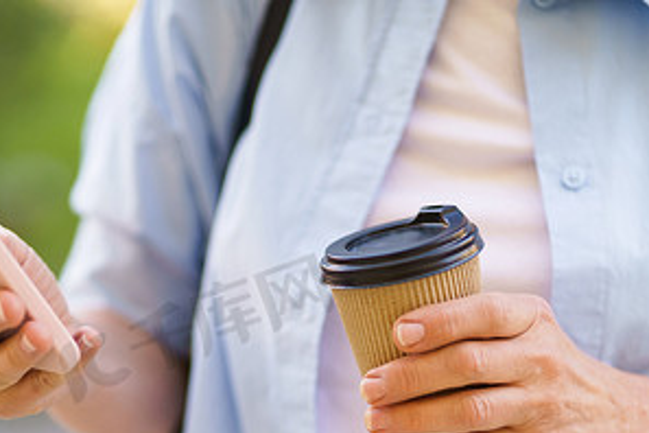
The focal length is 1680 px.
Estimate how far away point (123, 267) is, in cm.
99.3
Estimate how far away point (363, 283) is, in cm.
75.5
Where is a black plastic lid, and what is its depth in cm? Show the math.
Position in the image: (403, 250)
Edge pixels: (322, 270), (477, 230)
Apparent size = √((477 - 322)² + (270 - 230)²) = 160 px
True size ≈ 7.1 cm
Depth = focal length × true size / apparent size = 1680 × 7.1 / 160 = 74.5 cm
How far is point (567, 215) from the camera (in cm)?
82.6
